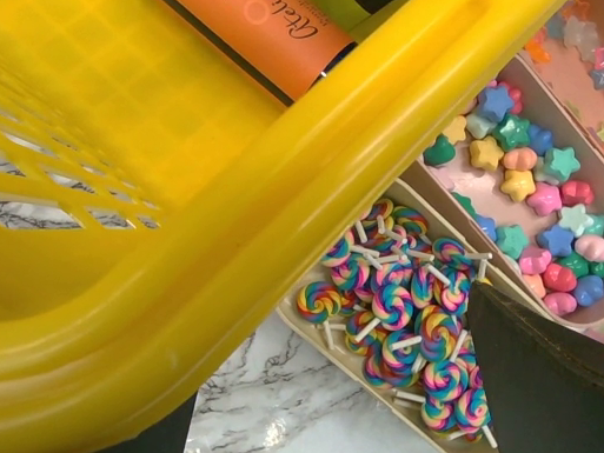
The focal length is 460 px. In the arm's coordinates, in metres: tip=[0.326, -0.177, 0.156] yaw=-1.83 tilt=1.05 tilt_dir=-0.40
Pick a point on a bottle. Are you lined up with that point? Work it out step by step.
Bottle: pixel (238, 1)
Going straight down, the gripper lands at: (295, 302)
Gap right in the image: about -0.038 m
Gap up in the image: about 0.150 m
Image right, in the arm's axes = (cos(yaw), sin(yaw)) = (cos(-1.83), sin(-1.83)) = (-0.256, -0.967)
Image up, in the arm's axes = (-sin(yaw), cos(yaw)) = (0.967, -0.256)
Move = gap right * image right + gap up * image up = -0.038 * (-0.256, -0.967) + 0.150 * (0.967, -0.256) = (0.155, -0.002) m
New position = tip + move = (0.326, -0.177) + (0.155, -0.002) = (0.481, -0.179) m
Distance to move = sqrt(0.155^2 + (-0.002)^2) = 0.155 m
Lined up (within 0.02 m)? 0.155 >= 0.02, so no
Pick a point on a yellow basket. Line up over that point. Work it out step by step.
Yellow basket: pixel (144, 105)
Going straight down, the gripper lands at: (295, 302)
Gap right in the image: about -0.090 m
Gap up in the image: about 0.115 m
Image right, in the arm's axes = (cos(yaw), sin(yaw)) = (cos(-1.83), sin(-1.83)) = (-0.256, -0.967)
Image up, in the arm's axes = (-sin(yaw), cos(yaw)) = (0.967, -0.256)
Move = gap right * image right + gap up * image up = -0.090 * (-0.256, -0.967) + 0.115 * (0.967, -0.256) = (0.134, 0.058) m
New position = tip + move = (0.326, -0.177) + (0.134, 0.058) = (0.460, -0.119) m
Distance to move = sqrt(0.134^2 + 0.058^2) = 0.146 m
Lined up before moving (within 0.02 m)? 0.146 >= 0.02, so no
